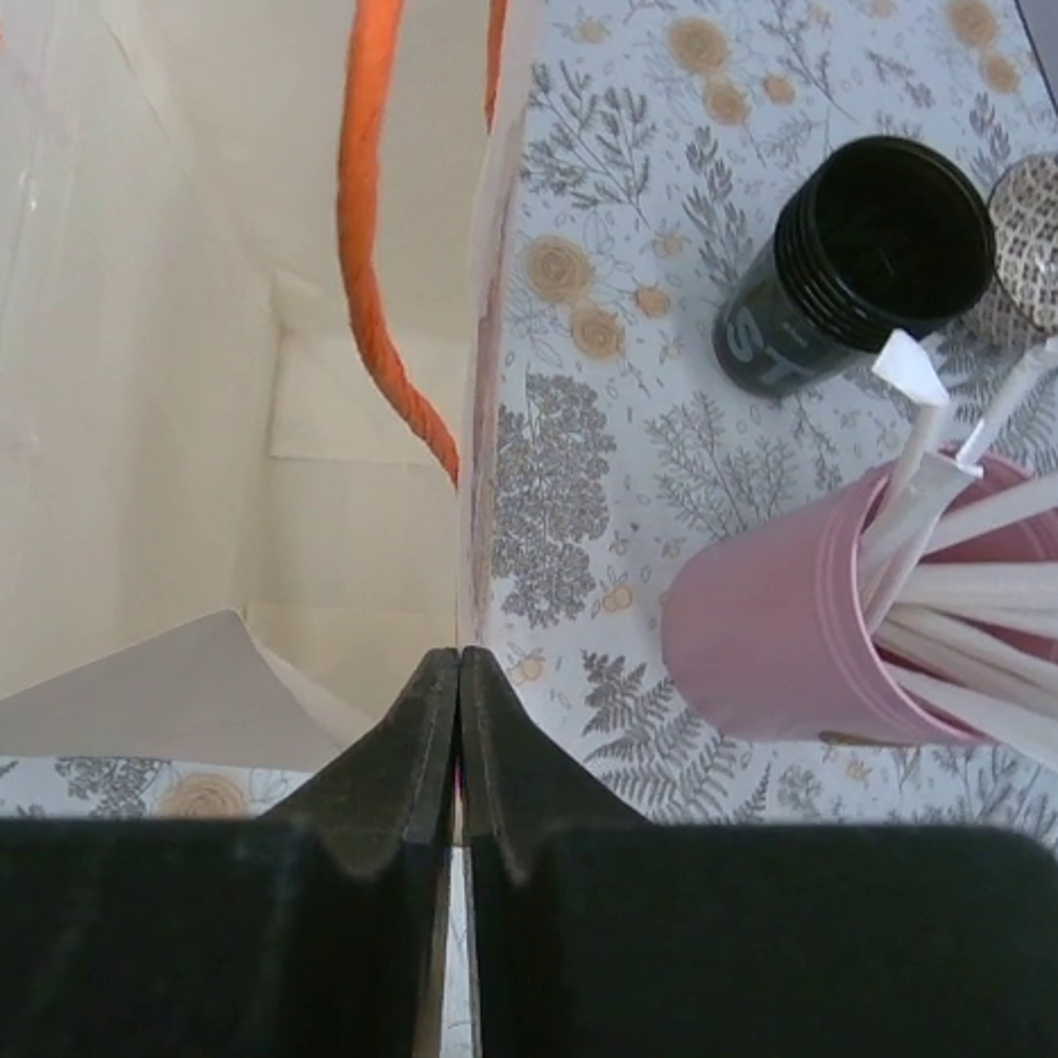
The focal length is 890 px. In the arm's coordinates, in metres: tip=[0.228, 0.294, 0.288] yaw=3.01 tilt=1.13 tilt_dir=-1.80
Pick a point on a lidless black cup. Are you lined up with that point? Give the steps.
Lidless black cup: at (882, 248)
Spot straight below the gripper: (350, 735)
Gap right in the picture ≈ 0.243 m
Gap up in the picture ≈ 0.231 m
Picture right, in the arm's axes = (cos(yaw), sin(yaw)) = (cos(3.01), sin(3.01)) = (-0.991, 0.131)
Picture up, in the arm's axes = (-sin(yaw), cos(yaw)) = (-0.131, -0.991)
Move = gap right × picture right + gap up × picture up = 0.243 × (-0.991, 0.131) + 0.231 × (-0.131, -0.991) = (-0.271, -0.197) m
Target = tip + move = (0.228, 0.294) + (-0.271, -0.197) = (-0.043, 0.097) m
Length of the move = √((-0.271)² + (-0.197)²) = 0.335 m
Lined up (within 0.02 m)? 0.335 ≥ 0.02, so no
